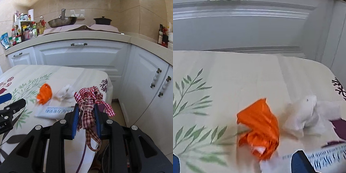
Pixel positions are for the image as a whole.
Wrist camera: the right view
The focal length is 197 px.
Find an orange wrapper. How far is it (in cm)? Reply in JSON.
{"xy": [259, 129], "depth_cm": 18.1}
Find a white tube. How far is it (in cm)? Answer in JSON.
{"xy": [344, 151], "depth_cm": 16.8}
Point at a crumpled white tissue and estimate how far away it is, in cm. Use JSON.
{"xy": [309, 113], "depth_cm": 20.7}
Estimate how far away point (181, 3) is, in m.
0.497
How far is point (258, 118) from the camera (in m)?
0.184
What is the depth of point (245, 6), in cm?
55.5
